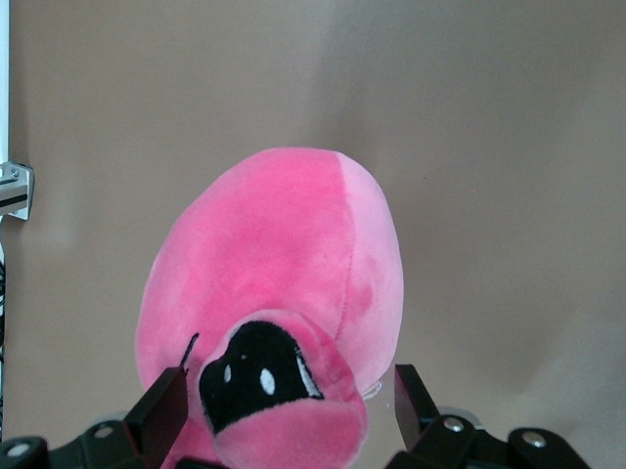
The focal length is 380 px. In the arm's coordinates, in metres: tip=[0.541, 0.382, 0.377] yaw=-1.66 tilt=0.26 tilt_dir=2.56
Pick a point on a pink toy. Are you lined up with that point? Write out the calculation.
Pink toy: at (275, 280)
Going straight down, the gripper lands at: (337, 186)
Gap right in the image ≈ -0.005 m
Gap up in the image ≈ 0.044 m (measured parallel to the ground, though from here the point appears below the landing spot)
Image right, in the arm's axes = (cos(yaw), sin(yaw)) = (cos(-1.66), sin(-1.66)) = (-0.089, -0.996)
Image up, in the arm's axes = (-sin(yaw), cos(yaw)) = (0.996, -0.089)
Move = gap right * image right + gap up * image up = -0.005 * (-0.089, -0.996) + 0.044 * (0.996, -0.089) = (0.044, 0.001) m
New position = tip + move = (0.541, 0.382) + (0.044, 0.001) = (0.585, 0.383) m
Length of the move = sqrt(0.044^2 + 0.001^2) = 0.044 m
Lined up (within 0.02 m)? 0.044 >= 0.02, so no
